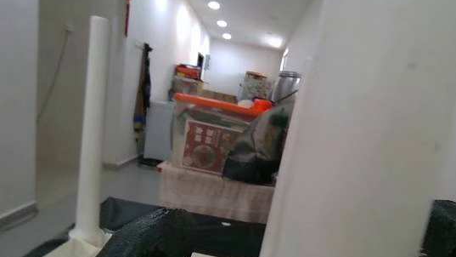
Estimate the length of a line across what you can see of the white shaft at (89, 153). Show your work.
Actual size ≈ 33.9 cm
Endpoints: (86, 240), (94, 16)
Apparent size = √((94 - 86)² + (240 - 16)²) = 224 px
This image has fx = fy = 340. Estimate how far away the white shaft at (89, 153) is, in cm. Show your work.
Depth = focal length × actual size / apparent size = 340 × 33.9 / 224 = 51.5 cm
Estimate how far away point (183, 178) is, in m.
1.29
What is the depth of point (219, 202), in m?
1.30
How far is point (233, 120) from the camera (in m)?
1.27
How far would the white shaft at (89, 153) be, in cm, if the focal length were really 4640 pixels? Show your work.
Depth = focal length × actual size / apparent size = 4640 × 33.9 / 224 = 702.2 cm
